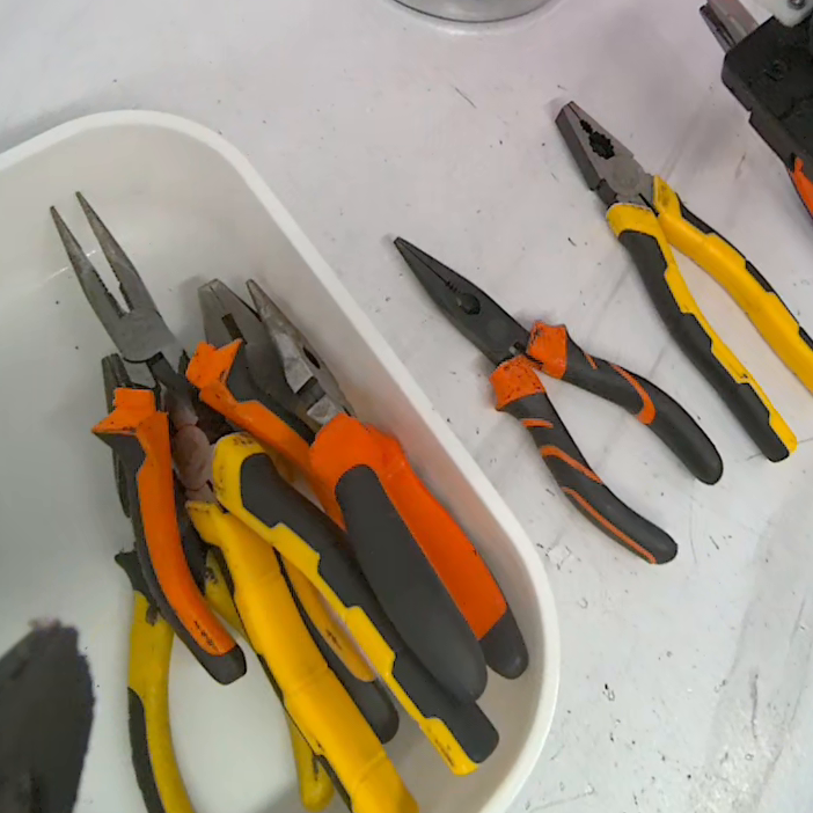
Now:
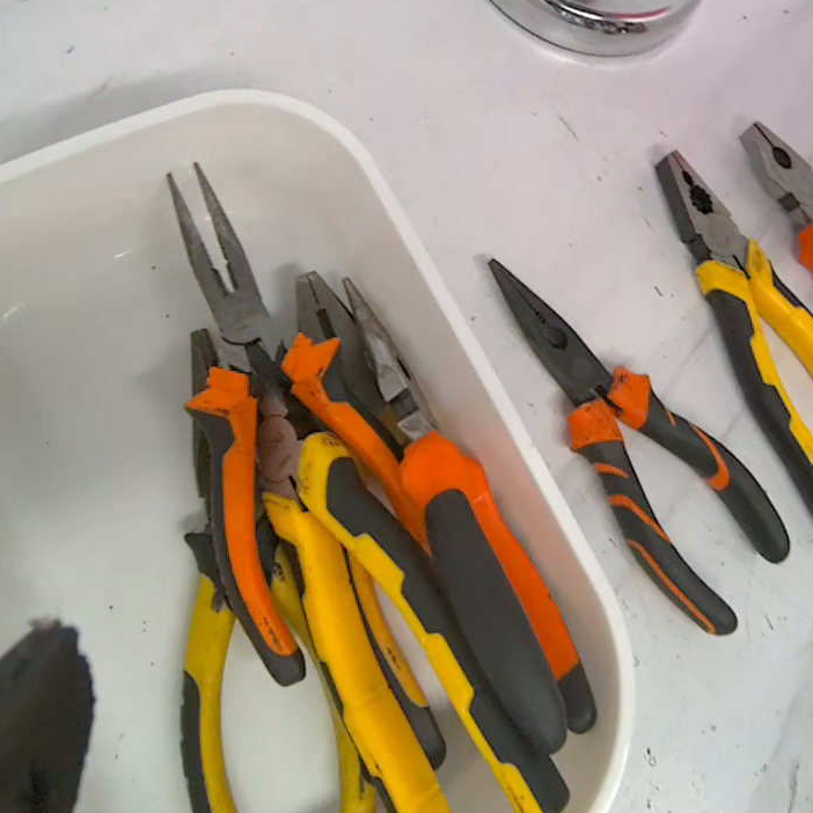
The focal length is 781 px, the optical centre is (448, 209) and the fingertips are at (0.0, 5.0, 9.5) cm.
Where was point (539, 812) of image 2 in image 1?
[466, 759]
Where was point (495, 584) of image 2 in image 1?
[403, 549]
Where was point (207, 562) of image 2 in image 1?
[138, 579]
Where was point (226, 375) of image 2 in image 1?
[130, 394]
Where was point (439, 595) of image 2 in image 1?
[355, 569]
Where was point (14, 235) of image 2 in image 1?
out of view
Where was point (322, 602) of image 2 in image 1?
[252, 597]
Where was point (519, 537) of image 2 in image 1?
[442, 502]
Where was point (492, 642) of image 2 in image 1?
[407, 605]
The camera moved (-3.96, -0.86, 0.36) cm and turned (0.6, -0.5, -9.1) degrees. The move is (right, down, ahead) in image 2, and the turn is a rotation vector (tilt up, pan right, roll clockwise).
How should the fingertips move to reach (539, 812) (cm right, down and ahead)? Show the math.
Match in image 1: (466, 759)
Lens distortion: small
With the camera's turn undone = (466, 759) rotated by (-0.6, 0.5, 9.1) degrees = (384, 768)
Disparity in x = 384 - 539 = -155 px
Pixels from centre = 384 - 448 = -64 px
Depth = (focal length * move right - pixels from centre * move ahead) / disparity = (781 * (-3.96) - (-64) * 0.36) / (-155) = (-3092.76 - (-23.04)) / (-155) = -3069.72 / (-155) = 19.8 cm
Right of the camera: about 2.3 cm
Down from the camera: about 14.3 cm
Offset = (right, down, depth) - fingertips = (2.3, 14.3, 19.8) - (0.0, 5.0, 9.5) = (2.3, 9.3, 10.3) cm
Would the fingertips close on that exact spot? no
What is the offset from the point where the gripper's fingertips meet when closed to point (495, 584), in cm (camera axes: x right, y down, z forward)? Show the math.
Match in image 1: (403, 549)
Lens distortion: small
With the camera's turn undone = (403, 549) rotated by (-0.6, 0.5, 9.1) degrees = (356, 548)
Disparity in x = 356 - 495 = -139 px
Pixels from centre = 356 - 448 = -92 px
Depth = (focal length * move right - pixels from centre * move ahead) / disparity = (781 * (-3.96) - (-92) * 0.36) / (-139) = (-3092.76 - (-33.12)) / (-139) = -3059.64 / (-139) = 22.0 cm
Right of the camera: about 1.3 cm
Down from the camera: about 9.9 cm
Offset = (right, down, depth) - fingertips = (1.3, 9.9, 22.0) - (0.0, 5.0, 9.5) = (1.3, 4.9, 12.5) cm
Would the fingertips close on that exact spot? no
